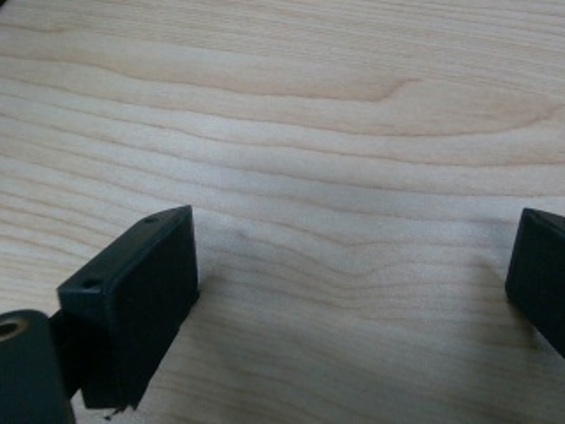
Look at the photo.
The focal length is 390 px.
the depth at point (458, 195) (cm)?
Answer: 11.0cm.
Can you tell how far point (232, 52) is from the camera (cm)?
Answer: 14.4cm.
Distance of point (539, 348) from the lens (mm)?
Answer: 89mm.
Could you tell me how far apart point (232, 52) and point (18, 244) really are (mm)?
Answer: 93mm.
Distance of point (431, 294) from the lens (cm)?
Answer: 9.7cm.
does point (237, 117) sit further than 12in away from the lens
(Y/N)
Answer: N.
